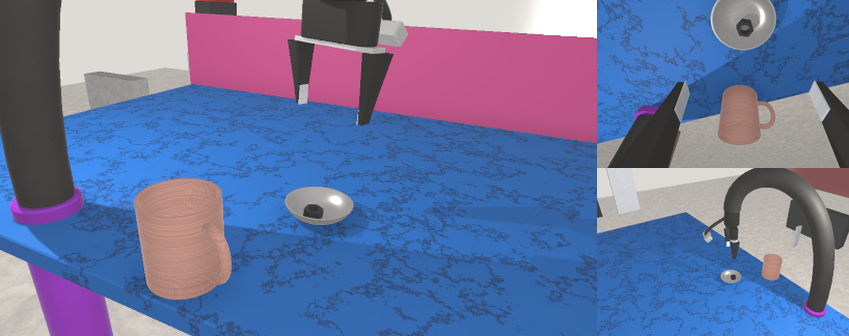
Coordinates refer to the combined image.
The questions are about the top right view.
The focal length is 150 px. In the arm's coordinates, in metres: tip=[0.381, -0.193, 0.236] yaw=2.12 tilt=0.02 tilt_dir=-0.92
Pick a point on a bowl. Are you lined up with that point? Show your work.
Bowl: pixel (745, 9)
Going straight down, the gripper lands at: (746, 16)
Offset right in the image ≈ -0.002 m
Offset up in the image ≈ 0.010 m
Image right, in the arm's axes = (cos(yaw), sin(yaw)) = (cos(2.12), sin(2.12)) = (-0.522, 0.853)
Image up, in the arm's axes = (-sin(yaw), cos(yaw)) = (-0.853, -0.522)
Move = offset right × image right + offset up × image up = -0.002 × (-0.522, 0.853) + 0.010 × (-0.853, -0.522) = (-0.007, -0.007) m
Target = tip + move = (0.381, -0.193) + (-0.007, -0.007) = (0.374, -0.200) m
Distance to move = √((-0.007)² + (-0.007)²) = 0.010 m
Lined up (within 0.02 m)? 0.010 < 0.02, so yes
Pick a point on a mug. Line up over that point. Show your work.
Mug: pixel (741, 114)
Going straight down, the gripper lands at: (746, 16)
Offset right in the image ≈ -0.005 m
Offset up in the image ≈ -0.173 m
Image right, in the arm's axes = (cos(yaw), sin(yaw)) = (cos(2.12), sin(2.12)) = (-0.522, 0.853)
Image up, in the arm's axes = (-sin(yaw), cos(yaw)) = (-0.853, -0.522)
Move = offset right × image right + offset up × image up = -0.005 × (-0.522, 0.853) + (-0.173) × (-0.853, -0.522) = (0.150, 0.086) m
Target = tip + move = (0.381, -0.193) + (0.150, 0.086) = (0.531, -0.107) m
Distance to move = √(0.150² + 0.086²) = 0.173 m
Lined up before moving (within 0.02 m)? 0.173 ≥ 0.02, so no
